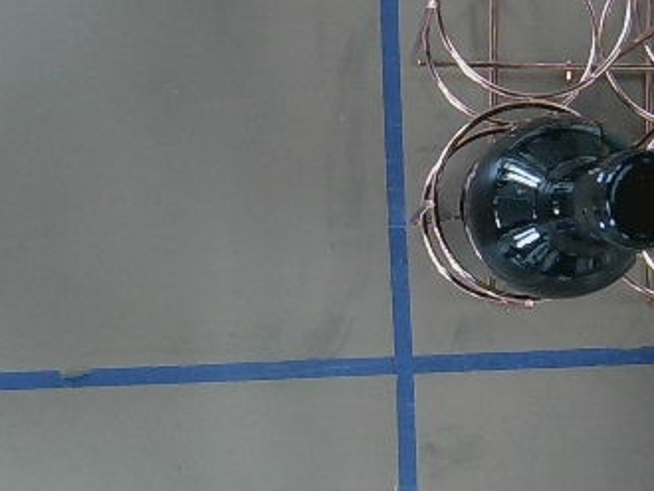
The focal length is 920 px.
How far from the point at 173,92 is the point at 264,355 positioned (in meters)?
0.154

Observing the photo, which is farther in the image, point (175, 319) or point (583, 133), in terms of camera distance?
point (175, 319)

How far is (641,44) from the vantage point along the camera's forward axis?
0.514 meters

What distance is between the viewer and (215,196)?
0.514 m

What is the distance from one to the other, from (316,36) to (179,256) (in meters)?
0.143

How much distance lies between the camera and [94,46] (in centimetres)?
52.1

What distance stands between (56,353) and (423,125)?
23.8 centimetres

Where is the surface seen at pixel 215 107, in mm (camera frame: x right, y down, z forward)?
(-62, -76, 517)

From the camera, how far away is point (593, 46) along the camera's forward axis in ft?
1.543

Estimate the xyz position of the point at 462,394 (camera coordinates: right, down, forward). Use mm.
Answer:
(75, 83, 503)

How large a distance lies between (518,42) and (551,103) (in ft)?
0.134

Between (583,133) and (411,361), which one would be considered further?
(411,361)

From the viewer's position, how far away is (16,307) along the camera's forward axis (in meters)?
0.513

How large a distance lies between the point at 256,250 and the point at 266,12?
5.18 inches

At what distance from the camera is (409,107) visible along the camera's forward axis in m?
0.514

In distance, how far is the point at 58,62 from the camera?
52.1cm

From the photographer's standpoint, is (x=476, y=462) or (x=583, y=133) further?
(x=476, y=462)

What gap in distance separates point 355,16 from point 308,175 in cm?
9.2

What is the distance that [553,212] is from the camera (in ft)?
1.047

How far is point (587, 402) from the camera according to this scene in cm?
50.1

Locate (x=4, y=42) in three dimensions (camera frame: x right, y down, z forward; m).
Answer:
(-0.178, -0.112, 0.523)
